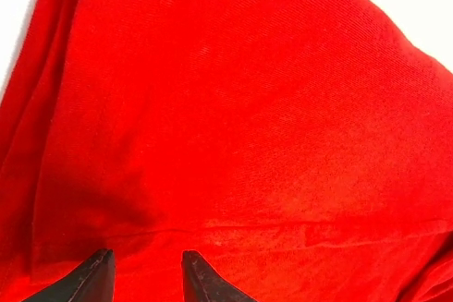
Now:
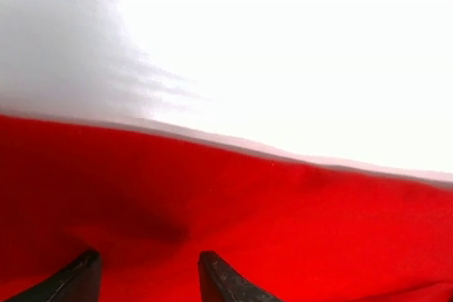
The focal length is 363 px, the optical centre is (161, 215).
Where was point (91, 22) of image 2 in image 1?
out of view
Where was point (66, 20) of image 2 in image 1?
out of view
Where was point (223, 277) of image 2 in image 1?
on the gripper
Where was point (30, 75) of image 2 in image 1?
out of view
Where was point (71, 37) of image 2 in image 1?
out of view
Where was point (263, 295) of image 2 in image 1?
on the gripper
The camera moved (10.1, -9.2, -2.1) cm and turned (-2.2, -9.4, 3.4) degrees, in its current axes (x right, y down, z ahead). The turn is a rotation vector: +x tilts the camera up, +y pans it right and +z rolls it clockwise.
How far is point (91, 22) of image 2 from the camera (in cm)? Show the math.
In image 1: out of view, so can't triangulate
Depth ≈ 10.0 cm
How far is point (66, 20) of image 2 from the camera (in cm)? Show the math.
In image 1: out of view, so can't triangulate
Depth ≈ 9.8 cm
